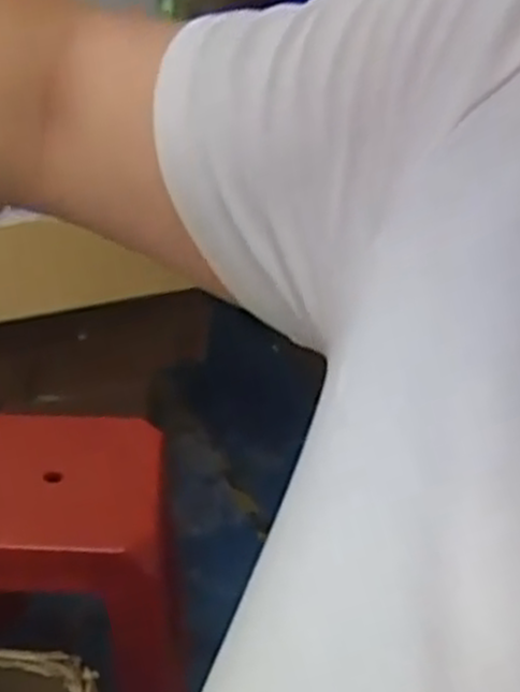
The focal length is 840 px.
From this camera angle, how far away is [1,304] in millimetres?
1189

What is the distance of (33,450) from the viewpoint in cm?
104.1

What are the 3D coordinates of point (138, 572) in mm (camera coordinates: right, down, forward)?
(-138, 258, 923)

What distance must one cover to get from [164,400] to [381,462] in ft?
5.43

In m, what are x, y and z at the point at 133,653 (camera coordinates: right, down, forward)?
(-0.169, 0.418, 1.080)

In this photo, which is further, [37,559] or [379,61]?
[37,559]

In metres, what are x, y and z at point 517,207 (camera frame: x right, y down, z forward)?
(0.061, -0.031, 0.220)

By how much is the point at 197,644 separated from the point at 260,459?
0.69 m

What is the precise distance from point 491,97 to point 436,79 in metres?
0.02

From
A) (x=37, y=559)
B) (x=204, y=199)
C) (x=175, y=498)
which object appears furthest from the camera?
(x=175, y=498)

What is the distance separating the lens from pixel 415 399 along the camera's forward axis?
0.722 ft

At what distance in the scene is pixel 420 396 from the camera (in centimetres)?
21.9

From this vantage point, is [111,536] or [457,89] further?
[111,536]

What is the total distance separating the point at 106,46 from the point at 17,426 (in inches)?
32.01

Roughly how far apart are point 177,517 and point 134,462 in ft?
2.15

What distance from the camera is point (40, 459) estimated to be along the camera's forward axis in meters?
1.03

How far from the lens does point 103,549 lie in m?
0.91

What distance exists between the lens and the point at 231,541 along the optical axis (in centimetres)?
160.8

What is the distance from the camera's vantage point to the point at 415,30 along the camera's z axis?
0.26 m

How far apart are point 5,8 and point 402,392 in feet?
0.73

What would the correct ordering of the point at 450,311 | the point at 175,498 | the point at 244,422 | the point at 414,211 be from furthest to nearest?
1. the point at 244,422
2. the point at 175,498
3. the point at 414,211
4. the point at 450,311

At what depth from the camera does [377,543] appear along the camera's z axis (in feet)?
0.67

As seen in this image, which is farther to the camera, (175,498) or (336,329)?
(175,498)
